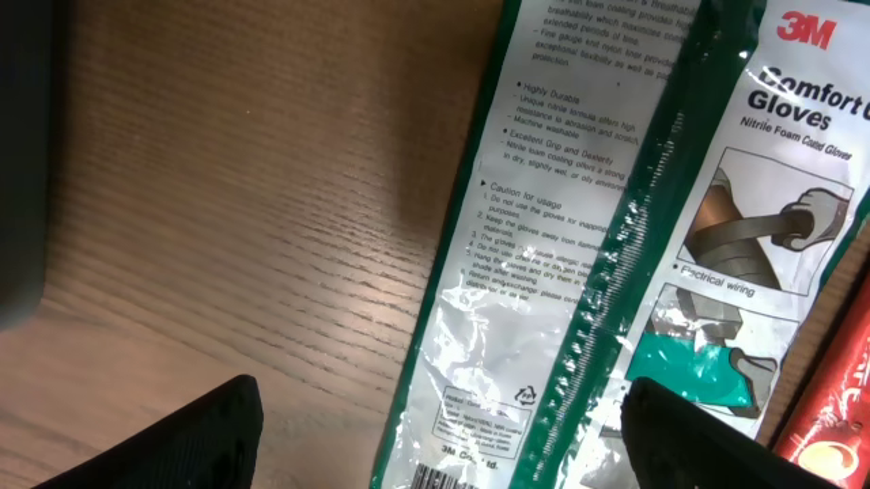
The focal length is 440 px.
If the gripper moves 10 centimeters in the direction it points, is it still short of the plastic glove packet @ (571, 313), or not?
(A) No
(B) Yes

(A) No

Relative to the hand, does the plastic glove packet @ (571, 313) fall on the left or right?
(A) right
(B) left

(A) right

